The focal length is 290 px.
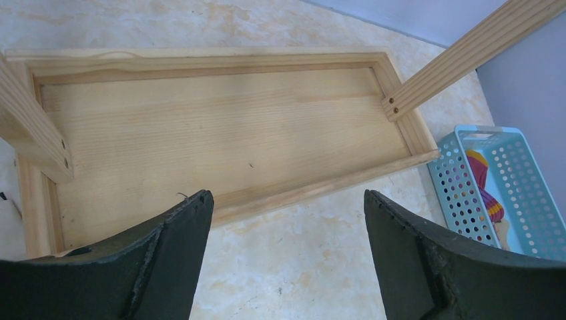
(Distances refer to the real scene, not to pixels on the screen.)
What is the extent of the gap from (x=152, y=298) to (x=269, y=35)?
50.9 cm

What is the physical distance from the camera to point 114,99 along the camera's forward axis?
1.202 feet

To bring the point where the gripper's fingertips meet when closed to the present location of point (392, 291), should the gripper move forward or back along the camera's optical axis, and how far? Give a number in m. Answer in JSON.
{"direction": "back", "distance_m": 0.040}

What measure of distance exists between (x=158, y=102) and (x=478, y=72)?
2.880ft

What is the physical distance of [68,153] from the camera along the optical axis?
0.320 meters

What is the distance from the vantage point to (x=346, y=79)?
0.546 metres

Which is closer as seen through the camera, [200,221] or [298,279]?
[200,221]

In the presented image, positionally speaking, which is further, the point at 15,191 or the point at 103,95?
the point at 103,95

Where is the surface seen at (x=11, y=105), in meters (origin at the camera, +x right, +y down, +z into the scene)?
(-0.185, -0.036, 0.191)

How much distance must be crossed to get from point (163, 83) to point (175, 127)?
0.070 meters

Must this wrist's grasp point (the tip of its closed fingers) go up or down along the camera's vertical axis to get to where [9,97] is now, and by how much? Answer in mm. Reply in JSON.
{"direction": "up", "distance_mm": 61}

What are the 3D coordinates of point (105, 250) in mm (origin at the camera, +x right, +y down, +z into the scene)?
(-47, 23, 74)

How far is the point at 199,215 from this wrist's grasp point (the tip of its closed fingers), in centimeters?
4.5

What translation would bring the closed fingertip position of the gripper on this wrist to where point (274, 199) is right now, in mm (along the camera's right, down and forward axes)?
(-16, 29, 204)

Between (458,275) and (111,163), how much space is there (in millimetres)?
373

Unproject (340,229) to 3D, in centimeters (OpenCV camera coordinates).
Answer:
(8.0, 10.5, 43.4)

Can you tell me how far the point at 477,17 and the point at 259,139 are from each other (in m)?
0.655

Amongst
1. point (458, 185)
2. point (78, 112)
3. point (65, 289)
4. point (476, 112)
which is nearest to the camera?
point (65, 289)

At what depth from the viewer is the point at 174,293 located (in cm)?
10.1

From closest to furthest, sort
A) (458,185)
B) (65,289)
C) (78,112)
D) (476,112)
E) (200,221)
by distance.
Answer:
(65,289) → (200,221) → (78,112) → (458,185) → (476,112)

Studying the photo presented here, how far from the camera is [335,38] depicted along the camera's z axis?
58.5 cm

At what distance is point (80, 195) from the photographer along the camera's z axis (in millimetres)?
318

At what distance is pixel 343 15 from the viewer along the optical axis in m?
0.624

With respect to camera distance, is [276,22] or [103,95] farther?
[276,22]

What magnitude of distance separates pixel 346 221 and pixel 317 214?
0.165 ft

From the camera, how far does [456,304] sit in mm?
67

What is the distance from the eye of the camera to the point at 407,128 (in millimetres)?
537
